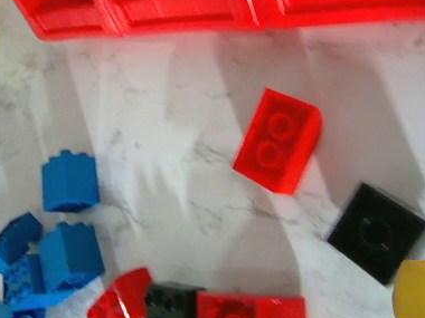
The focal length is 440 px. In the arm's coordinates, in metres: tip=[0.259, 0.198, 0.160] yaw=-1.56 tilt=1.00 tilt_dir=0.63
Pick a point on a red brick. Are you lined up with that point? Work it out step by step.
Red brick: pixel (276, 138)
Going straight down, the gripper lands at: (383, 270)
Error right in the picture ≈ -0.044 m
Error up in the picture ≈ 0.064 m
Picture right, in the arm's axes = (cos(yaw), sin(yaw)) = (cos(-1.56), sin(-1.56)) = (0.011, -1.000)
Picture up, in the arm's axes = (-sin(yaw), cos(yaw)) = (1.000, 0.011)
Move = error right * picture right + error up * picture up = -0.044 * (0.011, -1.000) + 0.064 * (1.000, 0.011) = (0.064, 0.045) m
New position = tip + move = (0.259, 0.198) + (0.064, 0.045) = (0.323, 0.243) m
Distance to move = sqrt(0.064^2 + 0.045^2) = 0.078 m
Lined up (within 0.02 m)? 0.078 >= 0.02, so no
